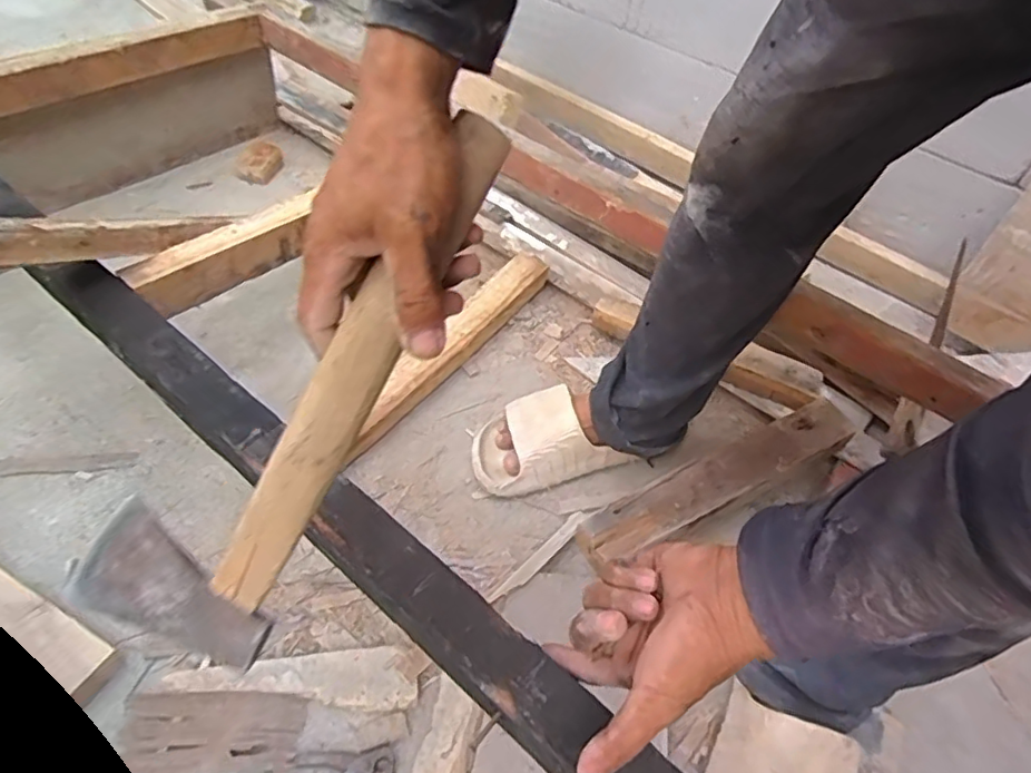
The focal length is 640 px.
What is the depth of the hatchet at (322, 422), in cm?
33.3
